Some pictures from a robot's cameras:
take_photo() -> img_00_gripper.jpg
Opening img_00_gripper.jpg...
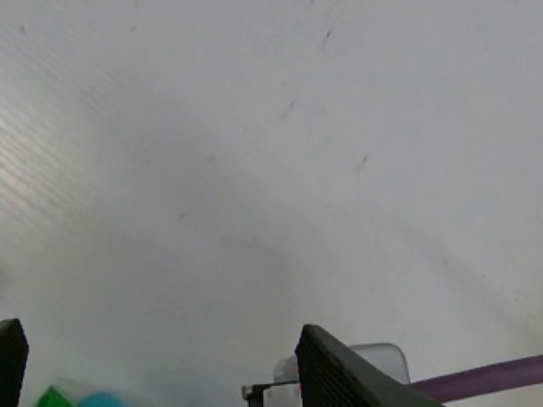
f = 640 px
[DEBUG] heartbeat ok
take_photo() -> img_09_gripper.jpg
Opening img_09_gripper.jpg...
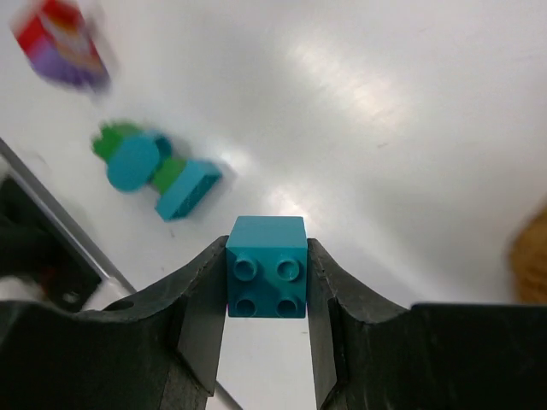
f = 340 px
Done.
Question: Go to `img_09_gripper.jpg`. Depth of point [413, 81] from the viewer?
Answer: 0.257 meters

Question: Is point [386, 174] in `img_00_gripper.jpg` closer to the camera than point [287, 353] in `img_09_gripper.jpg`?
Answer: No

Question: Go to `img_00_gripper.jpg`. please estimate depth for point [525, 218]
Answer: 0.505 meters

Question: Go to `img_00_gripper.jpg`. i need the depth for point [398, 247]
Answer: 0.454 meters

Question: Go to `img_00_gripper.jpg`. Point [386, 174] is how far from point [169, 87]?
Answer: 0.161 meters

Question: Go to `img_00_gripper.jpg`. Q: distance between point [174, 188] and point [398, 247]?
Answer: 0.164 meters

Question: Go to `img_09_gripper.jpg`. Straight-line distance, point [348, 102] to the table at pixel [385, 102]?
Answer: 0.029 meters

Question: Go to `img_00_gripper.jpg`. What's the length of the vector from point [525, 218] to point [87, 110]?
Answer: 0.332 meters

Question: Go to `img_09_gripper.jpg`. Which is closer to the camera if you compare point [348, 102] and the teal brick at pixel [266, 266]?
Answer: The teal brick at pixel [266, 266]

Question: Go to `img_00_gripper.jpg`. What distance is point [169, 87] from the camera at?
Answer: 0.393 meters

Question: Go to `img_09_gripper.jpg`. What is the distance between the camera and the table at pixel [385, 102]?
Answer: 0.265 meters

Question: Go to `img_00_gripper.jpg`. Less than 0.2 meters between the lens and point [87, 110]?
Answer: No

